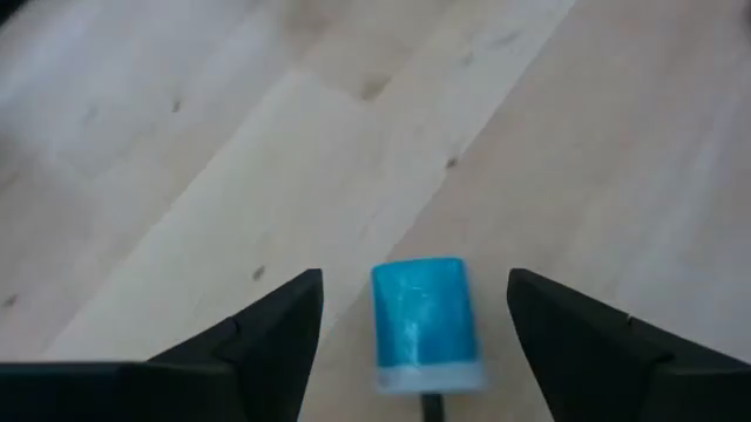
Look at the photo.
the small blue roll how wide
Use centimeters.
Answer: 2.7 centimeters
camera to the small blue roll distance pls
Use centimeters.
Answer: 10.1 centimeters or so.
